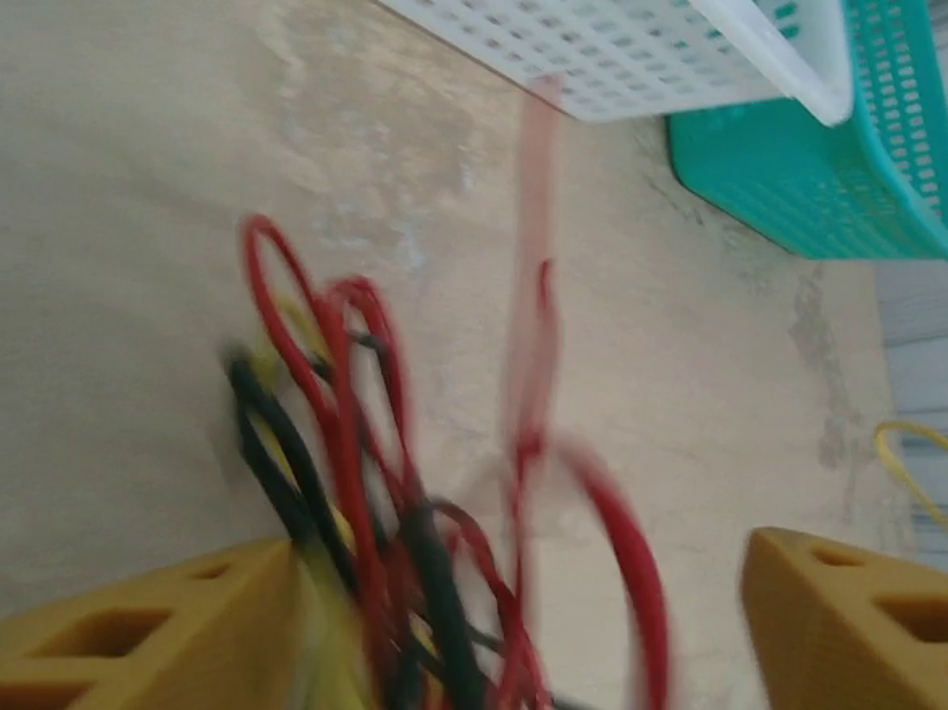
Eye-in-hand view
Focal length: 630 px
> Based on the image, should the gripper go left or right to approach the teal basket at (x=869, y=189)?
right
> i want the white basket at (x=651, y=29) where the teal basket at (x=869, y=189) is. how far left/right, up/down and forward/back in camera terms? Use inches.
4.9 inches right / 1.1 inches down / 3.8 inches forward
